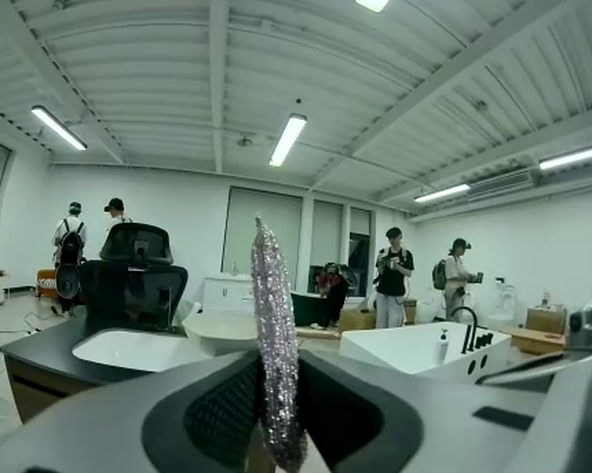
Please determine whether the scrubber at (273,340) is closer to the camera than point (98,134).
Yes

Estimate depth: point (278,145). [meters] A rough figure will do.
Point (278,145) lies at roughly 2.5 m from the camera.

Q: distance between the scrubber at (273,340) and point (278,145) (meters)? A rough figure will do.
The direct distance between the scrubber at (273,340) and point (278,145) works out to 2.7 m.

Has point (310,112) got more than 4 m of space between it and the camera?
No

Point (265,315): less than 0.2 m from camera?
Yes

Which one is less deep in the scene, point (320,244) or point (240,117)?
Of point (320,244) and point (240,117), the one in front from the camera's view is point (240,117).

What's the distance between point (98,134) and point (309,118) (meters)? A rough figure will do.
From point (98,134) to point (309,118) it is 3.1 m.

